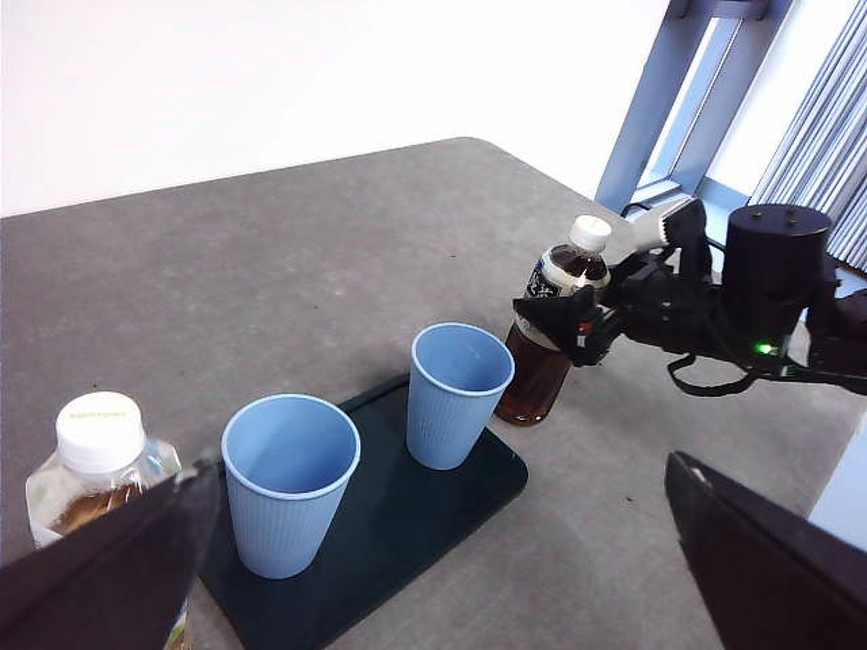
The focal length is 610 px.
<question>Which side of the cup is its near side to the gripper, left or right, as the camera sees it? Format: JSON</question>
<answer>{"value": "right"}</answer>
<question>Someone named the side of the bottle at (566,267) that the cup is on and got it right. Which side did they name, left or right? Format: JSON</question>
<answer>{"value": "left"}</answer>
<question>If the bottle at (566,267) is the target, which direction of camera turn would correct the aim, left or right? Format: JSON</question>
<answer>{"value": "right"}</answer>
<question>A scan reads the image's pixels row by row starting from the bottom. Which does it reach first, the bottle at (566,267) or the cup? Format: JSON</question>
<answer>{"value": "the cup"}</answer>
